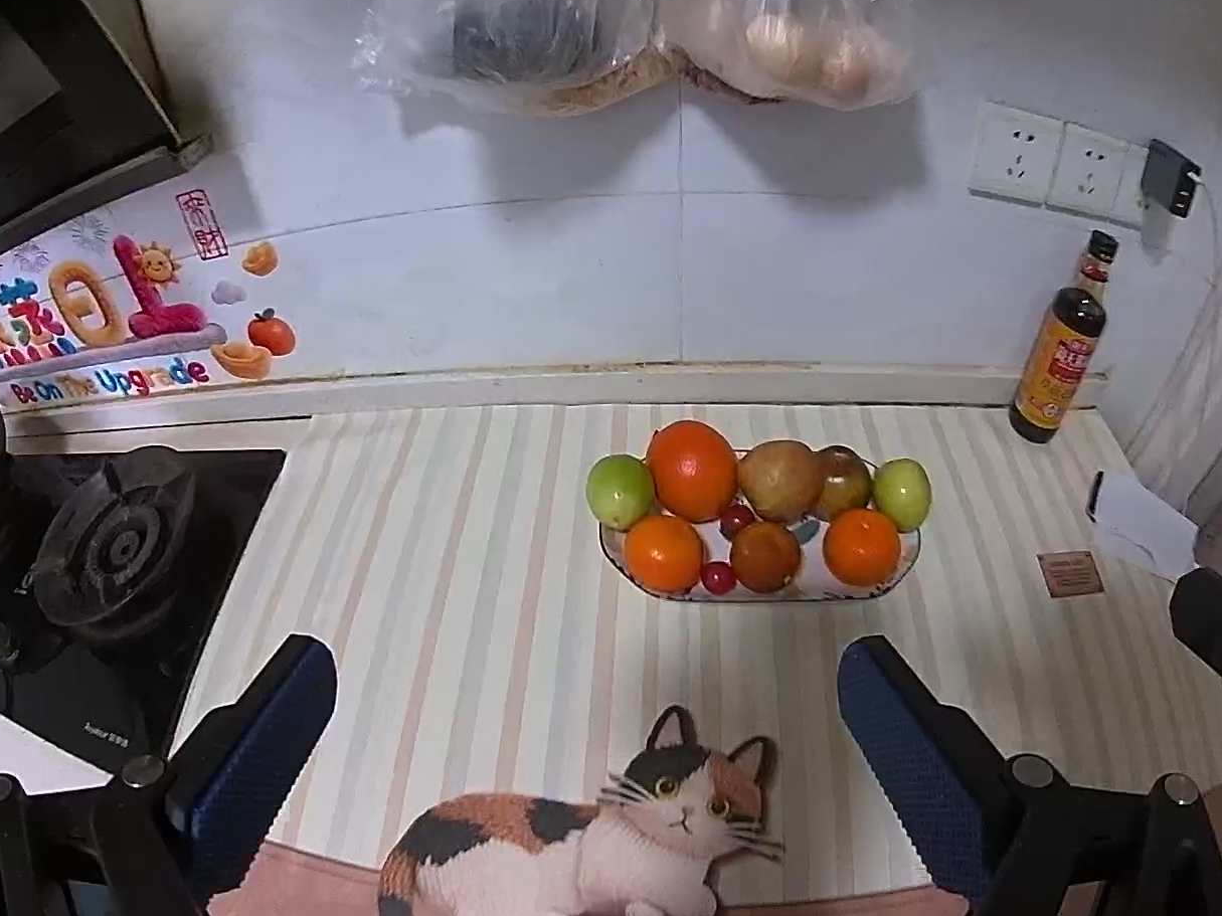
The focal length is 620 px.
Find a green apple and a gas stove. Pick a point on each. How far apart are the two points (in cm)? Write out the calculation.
Green apple: pixel (621, 495), depth ≈ 48.0 cm
Gas stove: pixel (73, 608), depth ≈ 47.1 cm
Offset across the image ≈ 58.0 cm
Depth offset = 48.0 − 47.1 = 0.9 cm
Straight-line distance = √(offset across the image² + depth offset²) = √(58.0² + 0.9²) = 58.0 cm
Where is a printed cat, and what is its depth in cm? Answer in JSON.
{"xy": [509, 863], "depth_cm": 35.5}
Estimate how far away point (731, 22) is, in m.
0.299
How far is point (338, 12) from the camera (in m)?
0.365
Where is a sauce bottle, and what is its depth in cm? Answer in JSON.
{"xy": [1062, 354], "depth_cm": 47.8}
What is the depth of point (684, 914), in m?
0.320
